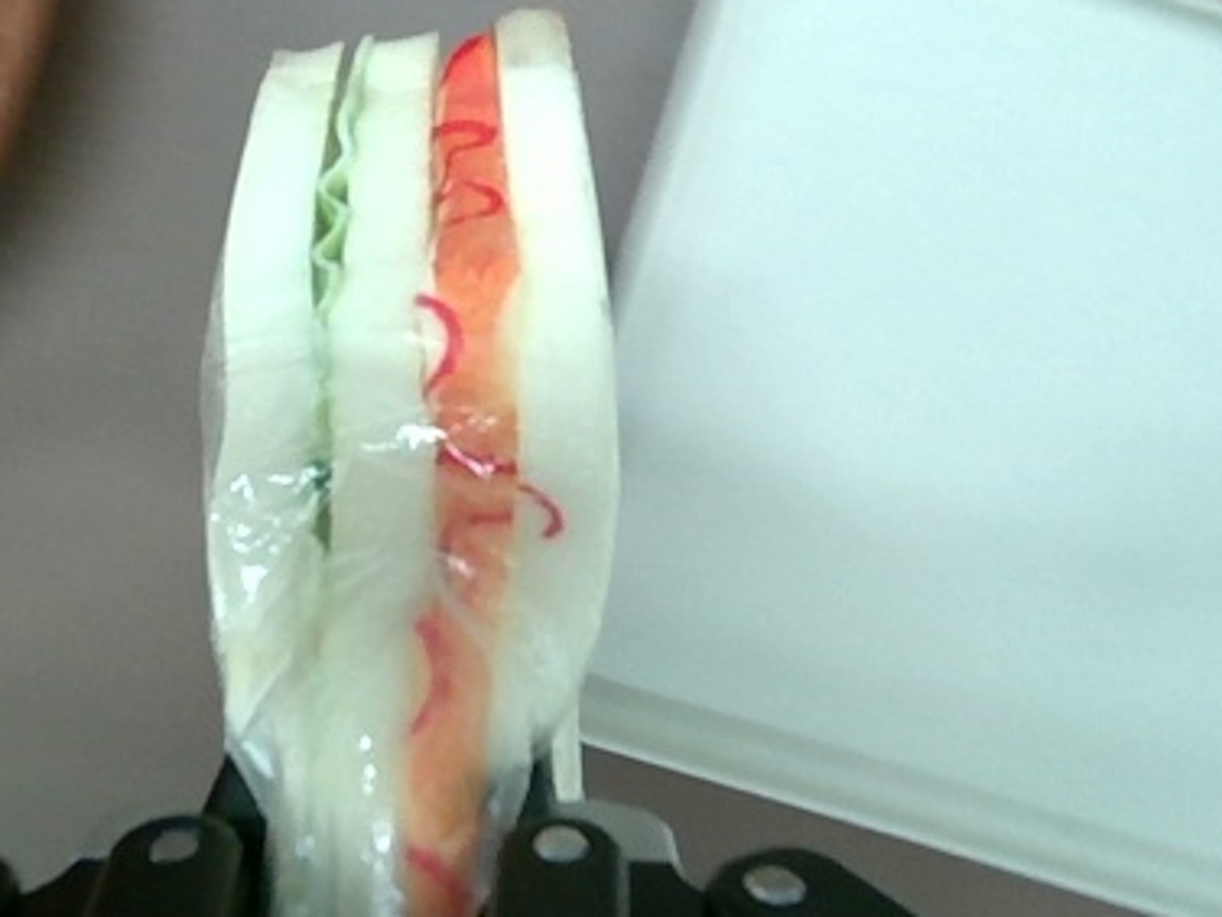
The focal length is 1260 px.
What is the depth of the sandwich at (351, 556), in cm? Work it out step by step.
Physical size ≈ 4.5 cm
Edges: (209, 556), (612, 556)
Size in pixels = 612 - 209 = 403 px
Distance from the camera = focal length · physical size / size in pixels = 1260 · 4.5 / 403 = 14.1 cm
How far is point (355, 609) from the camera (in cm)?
13.4
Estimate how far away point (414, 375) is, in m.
0.15
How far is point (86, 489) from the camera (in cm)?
40.0
